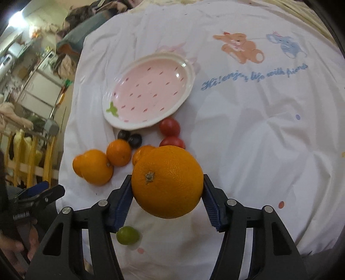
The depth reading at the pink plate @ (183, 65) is 23 cm.
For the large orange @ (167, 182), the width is 6 cm.
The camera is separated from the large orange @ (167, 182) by 9 cm.
